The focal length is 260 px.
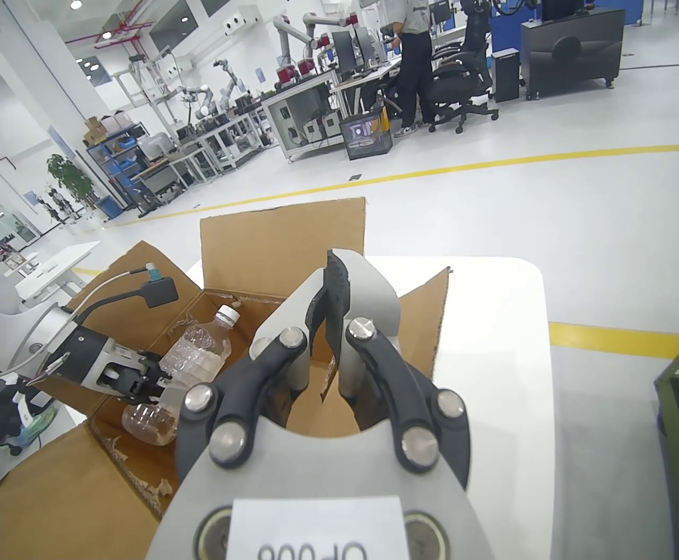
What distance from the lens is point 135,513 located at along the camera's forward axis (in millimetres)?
192

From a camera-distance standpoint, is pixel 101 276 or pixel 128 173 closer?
pixel 101 276

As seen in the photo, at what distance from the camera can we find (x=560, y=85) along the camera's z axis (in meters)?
2.189

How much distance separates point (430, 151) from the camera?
229.0cm

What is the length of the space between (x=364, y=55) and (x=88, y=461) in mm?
3760

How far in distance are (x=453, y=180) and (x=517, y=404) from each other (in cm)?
185.7

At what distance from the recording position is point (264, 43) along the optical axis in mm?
4590

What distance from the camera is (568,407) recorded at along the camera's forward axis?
0.691 m

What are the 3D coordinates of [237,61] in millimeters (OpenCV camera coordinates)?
(-1878, -4263, 4937)

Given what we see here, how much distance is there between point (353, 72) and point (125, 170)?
171.73 inches

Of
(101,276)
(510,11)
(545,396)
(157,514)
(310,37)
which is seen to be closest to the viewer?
(157,514)

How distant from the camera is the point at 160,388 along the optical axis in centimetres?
27.6

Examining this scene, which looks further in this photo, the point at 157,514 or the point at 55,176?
the point at 55,176

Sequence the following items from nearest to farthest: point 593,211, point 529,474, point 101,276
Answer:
point 529,474 → point 101,276 → point 593,211

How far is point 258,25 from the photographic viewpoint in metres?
4.506

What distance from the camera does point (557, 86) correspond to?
7.246ft

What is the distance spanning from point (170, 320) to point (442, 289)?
40.2 centimetres

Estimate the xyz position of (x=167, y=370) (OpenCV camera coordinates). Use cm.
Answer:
(-20.1, 12.3, 30.6)

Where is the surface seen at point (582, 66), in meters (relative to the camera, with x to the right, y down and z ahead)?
(2.308, -1.869, 2.000)

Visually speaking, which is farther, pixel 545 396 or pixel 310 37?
pixel 310 37

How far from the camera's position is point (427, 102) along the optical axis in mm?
2512

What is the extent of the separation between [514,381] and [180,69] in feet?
24.486

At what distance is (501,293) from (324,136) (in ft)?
11.068
